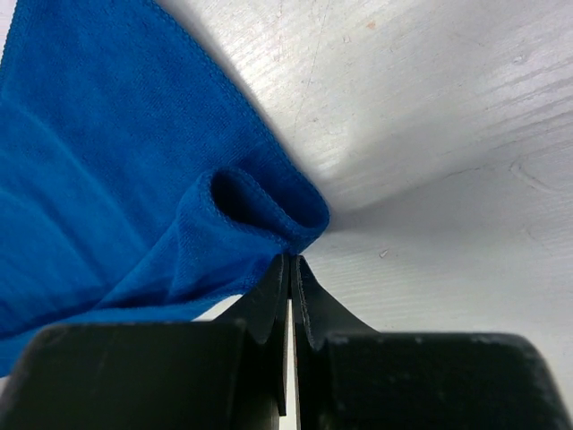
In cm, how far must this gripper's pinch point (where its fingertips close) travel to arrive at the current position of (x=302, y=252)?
1.6

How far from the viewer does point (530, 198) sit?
4.72 inches

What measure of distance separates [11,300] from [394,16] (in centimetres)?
40.8

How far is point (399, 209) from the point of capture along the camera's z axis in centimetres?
14.1

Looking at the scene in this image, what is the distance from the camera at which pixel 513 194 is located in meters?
0.121

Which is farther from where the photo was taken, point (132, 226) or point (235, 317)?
point (132, 226)

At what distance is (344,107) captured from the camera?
0.128 m

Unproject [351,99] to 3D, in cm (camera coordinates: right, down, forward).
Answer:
(2.1, -4.3, 12.6)

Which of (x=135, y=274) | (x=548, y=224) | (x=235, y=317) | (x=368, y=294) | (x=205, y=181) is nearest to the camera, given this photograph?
(x=235, y=317)

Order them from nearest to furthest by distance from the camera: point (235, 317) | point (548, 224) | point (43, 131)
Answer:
point (235, 317), point (548, 224), point (43, 131)

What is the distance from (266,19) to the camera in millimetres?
123

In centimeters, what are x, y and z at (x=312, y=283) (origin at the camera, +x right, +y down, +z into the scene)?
(0.6, 1.9, 10.9)

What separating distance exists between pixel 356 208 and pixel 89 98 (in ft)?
0.456

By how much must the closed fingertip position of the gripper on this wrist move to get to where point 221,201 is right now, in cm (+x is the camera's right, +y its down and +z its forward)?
(-3.1, -2.7, 0.9)

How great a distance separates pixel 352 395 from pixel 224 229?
0.131 meters

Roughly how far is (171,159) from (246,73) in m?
0.059

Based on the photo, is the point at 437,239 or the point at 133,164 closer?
the point at 437,239

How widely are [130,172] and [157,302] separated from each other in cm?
9.2

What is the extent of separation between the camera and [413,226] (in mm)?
142

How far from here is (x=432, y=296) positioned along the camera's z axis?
156 mm

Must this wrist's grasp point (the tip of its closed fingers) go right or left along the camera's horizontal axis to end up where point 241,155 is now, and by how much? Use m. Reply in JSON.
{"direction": "left", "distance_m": 0.021}

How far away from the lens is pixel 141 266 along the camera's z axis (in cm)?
21.8

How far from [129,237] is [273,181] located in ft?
0.370

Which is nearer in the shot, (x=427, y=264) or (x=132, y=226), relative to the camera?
(x=427, y=264)

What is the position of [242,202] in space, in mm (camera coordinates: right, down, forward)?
(-23, -8, 155)

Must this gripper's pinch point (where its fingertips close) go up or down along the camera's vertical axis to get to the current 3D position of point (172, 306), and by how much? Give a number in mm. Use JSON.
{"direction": "down", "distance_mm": 34}

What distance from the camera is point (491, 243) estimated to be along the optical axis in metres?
0.133
